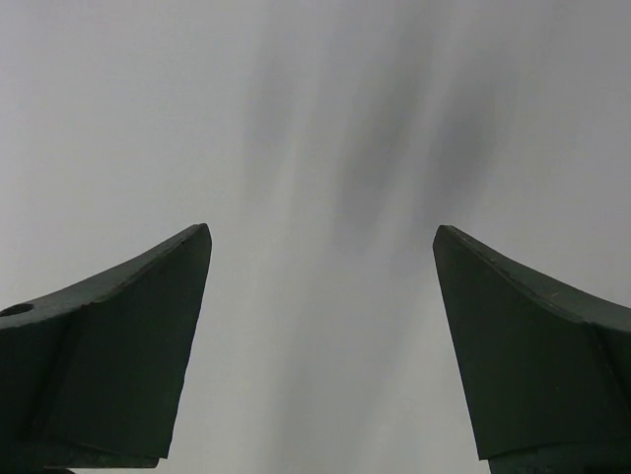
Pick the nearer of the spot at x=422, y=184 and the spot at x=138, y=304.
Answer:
the spot at x=138, y=304
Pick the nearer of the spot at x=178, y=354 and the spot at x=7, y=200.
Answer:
the spot at x=178, y=354
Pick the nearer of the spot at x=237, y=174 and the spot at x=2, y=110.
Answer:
the spot at x=237, y=174
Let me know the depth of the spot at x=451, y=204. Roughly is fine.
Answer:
around 24 centimetres
